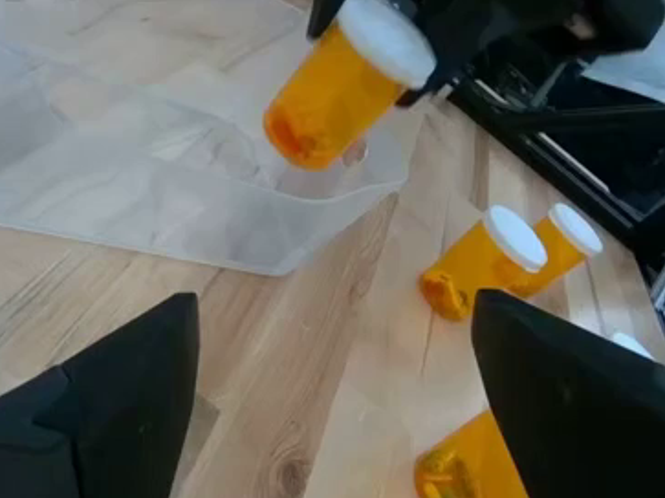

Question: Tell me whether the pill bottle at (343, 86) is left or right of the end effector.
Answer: right

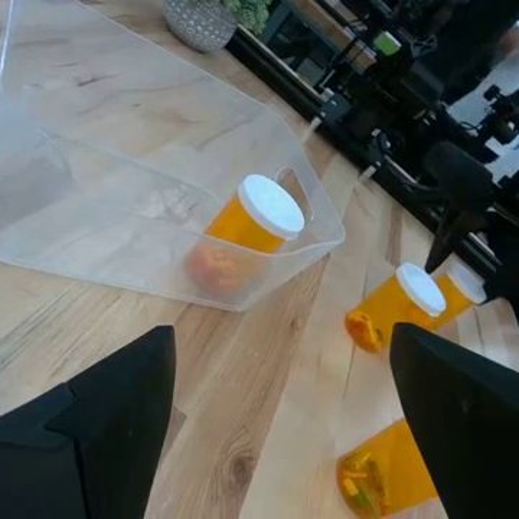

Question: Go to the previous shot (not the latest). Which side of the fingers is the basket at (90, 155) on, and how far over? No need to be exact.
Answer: left 81 millimetres

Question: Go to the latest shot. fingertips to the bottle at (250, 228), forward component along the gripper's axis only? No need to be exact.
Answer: 159 millimetres

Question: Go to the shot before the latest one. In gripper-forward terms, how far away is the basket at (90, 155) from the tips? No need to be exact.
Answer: 109 millimetres

